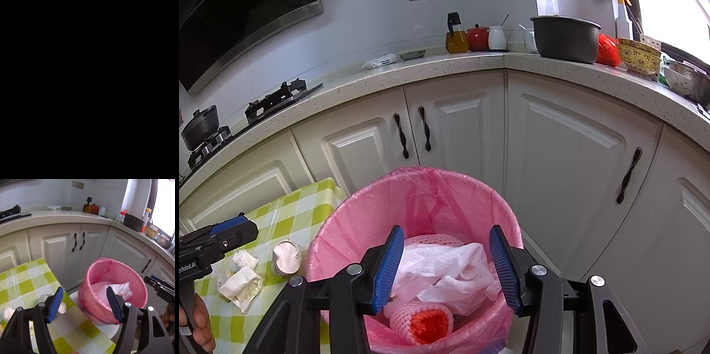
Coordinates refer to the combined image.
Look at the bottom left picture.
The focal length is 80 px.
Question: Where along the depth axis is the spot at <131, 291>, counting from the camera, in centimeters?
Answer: 30.2 centimeters.

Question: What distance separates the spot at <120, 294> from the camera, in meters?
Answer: 0.270 meters.

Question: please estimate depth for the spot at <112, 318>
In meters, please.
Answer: 0.188 meters.

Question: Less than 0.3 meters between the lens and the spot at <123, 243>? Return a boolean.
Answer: False

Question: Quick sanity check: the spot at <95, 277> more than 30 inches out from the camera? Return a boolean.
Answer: False

